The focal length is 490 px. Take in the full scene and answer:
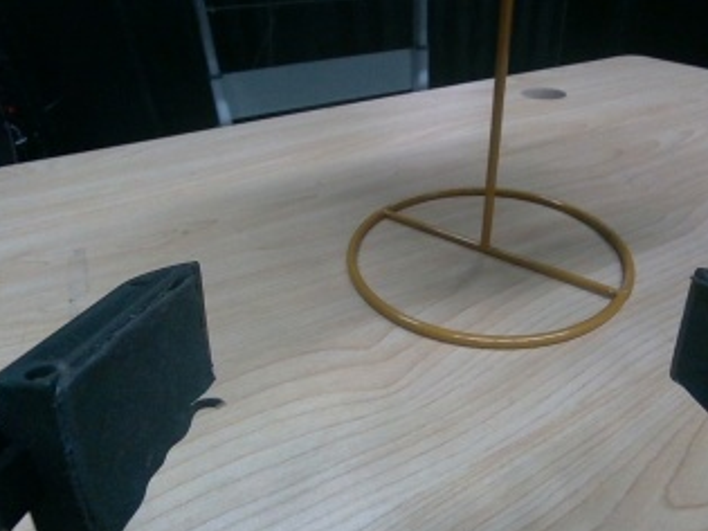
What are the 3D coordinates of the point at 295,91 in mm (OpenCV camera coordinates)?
(-201, -614, 1743)

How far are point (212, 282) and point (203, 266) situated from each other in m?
0.020

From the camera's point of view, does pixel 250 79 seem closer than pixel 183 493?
No

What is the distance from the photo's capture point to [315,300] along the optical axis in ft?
0.843

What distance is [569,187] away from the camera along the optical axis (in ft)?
1.127

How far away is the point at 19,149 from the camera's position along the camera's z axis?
1309 mm

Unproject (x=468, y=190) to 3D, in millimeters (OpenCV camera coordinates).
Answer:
(82, -54, 342)

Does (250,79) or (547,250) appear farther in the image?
(250,79)

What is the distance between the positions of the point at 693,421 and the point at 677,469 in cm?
2.5

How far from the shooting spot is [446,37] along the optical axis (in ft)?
7.552

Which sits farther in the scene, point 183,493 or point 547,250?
point 547,250

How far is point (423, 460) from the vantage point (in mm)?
173

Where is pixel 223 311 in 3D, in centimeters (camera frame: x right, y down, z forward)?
(-6.6, 2.4, 25.5)

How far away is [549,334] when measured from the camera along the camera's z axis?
0.706 feet

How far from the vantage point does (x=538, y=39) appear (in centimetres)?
241.4

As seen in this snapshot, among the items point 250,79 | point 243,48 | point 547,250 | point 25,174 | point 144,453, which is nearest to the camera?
point 144,453

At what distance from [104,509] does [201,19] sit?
1.662 meters

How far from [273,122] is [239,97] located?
1290 mm

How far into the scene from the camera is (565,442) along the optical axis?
17.3 cm

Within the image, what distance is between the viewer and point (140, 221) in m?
0.346

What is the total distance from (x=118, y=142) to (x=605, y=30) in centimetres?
158.2

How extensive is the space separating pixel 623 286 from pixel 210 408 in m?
0.205

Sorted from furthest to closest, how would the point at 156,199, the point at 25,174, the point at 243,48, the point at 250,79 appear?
the point at 243,48, the point at 250,79, the point at 25,174, the point at 156,199
